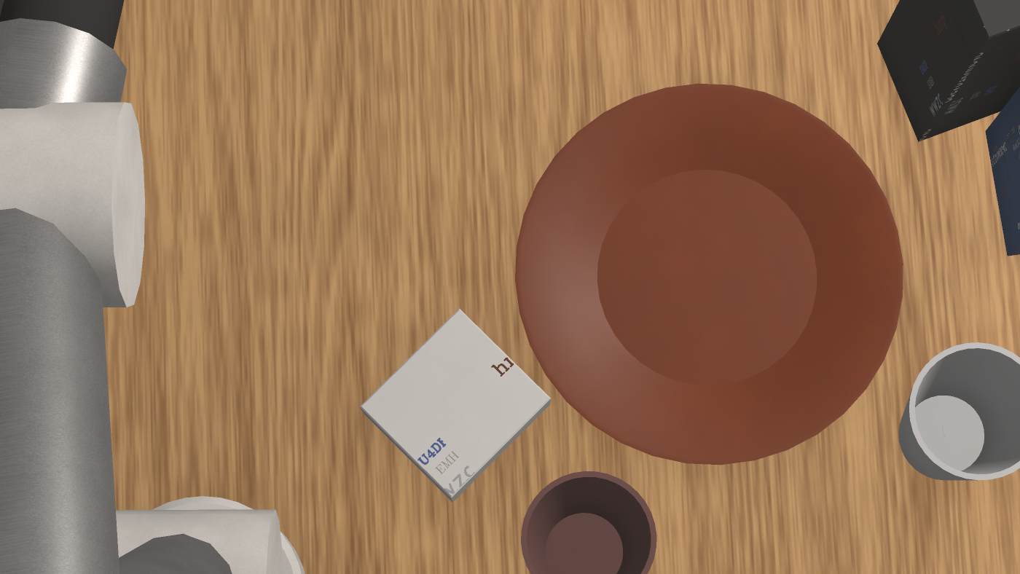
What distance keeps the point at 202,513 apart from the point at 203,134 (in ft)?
0.829

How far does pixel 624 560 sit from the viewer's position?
1316 millimetres

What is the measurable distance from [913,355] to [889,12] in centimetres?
20.1

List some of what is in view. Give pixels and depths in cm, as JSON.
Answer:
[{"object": "box", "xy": [455, 405], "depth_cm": 131.7}, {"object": "cup", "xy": [964, 414], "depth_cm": 133.8}]

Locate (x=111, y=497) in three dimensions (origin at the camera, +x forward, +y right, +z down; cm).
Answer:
(89.4, -14.9, 7.9)

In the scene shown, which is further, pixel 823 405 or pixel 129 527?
pixel 823 405

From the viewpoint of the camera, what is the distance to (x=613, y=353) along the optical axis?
1.342 meters

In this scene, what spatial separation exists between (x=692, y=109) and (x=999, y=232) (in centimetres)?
18.8

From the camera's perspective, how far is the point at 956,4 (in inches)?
47.15

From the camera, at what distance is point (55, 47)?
98.4 cm

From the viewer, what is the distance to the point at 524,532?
1.236 meters

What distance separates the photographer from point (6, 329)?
0.909 m

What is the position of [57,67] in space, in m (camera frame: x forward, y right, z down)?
(0.981, -0.185, -0.090)

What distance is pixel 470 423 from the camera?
1.315 meters

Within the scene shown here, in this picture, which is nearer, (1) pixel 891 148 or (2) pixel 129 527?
(2) pixel 129 527

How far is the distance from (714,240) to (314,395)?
242 mm

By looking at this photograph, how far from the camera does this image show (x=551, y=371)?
132.8cm
